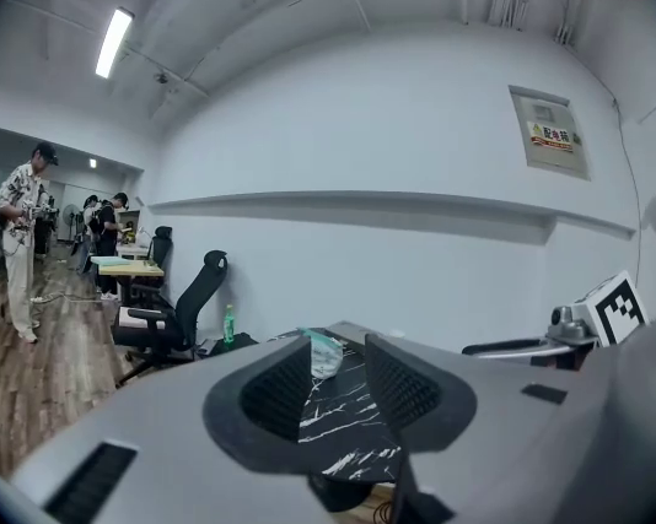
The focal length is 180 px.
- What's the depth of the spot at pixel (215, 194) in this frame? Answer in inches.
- 56 inches.
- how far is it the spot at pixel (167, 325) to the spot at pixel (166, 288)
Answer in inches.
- 62 inches.
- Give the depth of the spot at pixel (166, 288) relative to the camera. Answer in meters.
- 2.16 meters.
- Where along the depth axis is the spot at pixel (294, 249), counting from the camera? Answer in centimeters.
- 123 centimeters.
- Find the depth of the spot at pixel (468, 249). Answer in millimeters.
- 799 millimeters.
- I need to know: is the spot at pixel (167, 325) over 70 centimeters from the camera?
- Yes.
